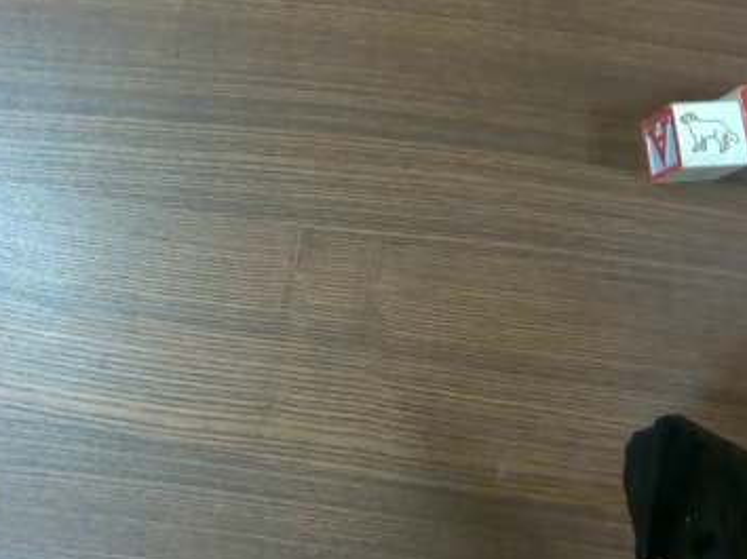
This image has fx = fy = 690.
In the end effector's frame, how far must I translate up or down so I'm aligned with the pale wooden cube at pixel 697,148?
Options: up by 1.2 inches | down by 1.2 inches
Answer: down by 1.2 inches
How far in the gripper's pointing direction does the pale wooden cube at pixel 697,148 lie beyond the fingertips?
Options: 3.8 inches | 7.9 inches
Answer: 7.9 inches
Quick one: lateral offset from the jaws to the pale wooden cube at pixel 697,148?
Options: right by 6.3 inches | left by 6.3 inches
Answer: right by 6.3 inches
